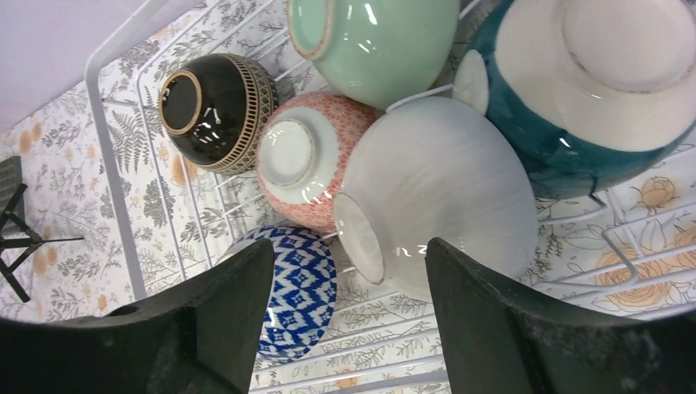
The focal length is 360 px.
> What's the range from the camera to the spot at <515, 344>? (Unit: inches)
around 2.6 in
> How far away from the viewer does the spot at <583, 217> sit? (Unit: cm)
around 23.8 cm
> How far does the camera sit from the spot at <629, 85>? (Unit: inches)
around 5.4 in
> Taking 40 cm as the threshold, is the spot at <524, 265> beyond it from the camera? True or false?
false
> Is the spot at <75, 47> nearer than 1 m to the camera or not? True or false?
true
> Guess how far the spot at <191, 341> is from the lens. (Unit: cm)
around 7.3 cm
